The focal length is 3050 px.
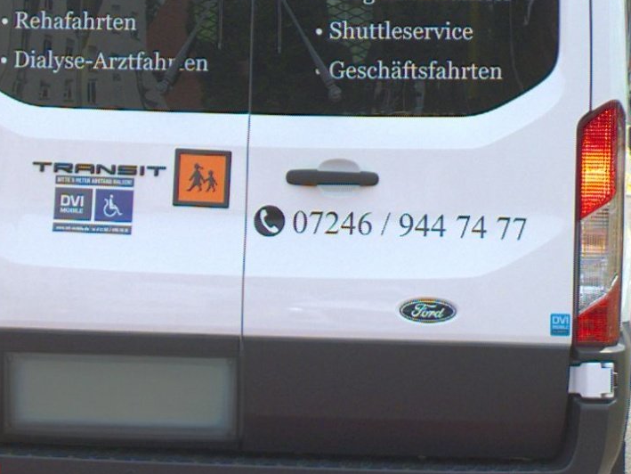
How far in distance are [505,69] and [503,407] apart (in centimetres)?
86

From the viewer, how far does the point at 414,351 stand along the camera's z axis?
25.1 feet

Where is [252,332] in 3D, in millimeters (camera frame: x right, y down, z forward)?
(-159, 238, 7669)

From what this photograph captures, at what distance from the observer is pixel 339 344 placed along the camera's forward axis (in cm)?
766

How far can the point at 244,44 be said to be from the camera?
7717 millimetres

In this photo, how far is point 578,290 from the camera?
7.68m

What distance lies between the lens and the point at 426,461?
763cm

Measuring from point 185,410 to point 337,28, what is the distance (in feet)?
3.38

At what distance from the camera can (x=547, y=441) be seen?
25.4 ft

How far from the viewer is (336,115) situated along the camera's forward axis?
7.71 m

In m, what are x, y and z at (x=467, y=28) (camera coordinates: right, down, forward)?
(0.39, -0.52, 7.69)

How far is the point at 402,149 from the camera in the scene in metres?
7.68

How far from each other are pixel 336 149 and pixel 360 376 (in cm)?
57

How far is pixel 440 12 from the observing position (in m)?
7.64

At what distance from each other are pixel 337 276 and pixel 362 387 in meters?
0.28

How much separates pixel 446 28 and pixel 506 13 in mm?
158

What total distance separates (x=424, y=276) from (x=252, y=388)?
1.69ft

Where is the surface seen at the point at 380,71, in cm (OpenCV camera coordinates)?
(16, -41, 771)
